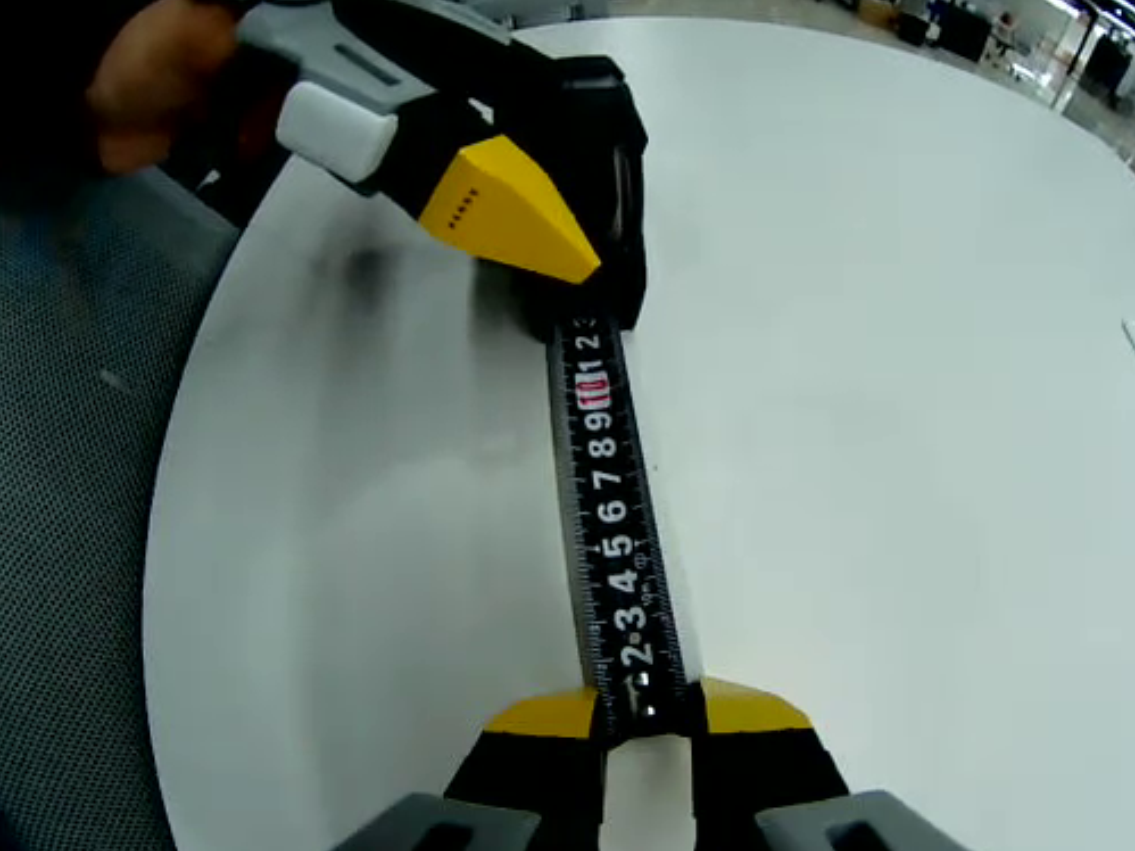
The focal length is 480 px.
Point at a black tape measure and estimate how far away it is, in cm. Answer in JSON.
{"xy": [615, 554], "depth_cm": 12.5}
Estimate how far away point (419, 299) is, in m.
0.18
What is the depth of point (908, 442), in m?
0.16
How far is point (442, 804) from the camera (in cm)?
5.8
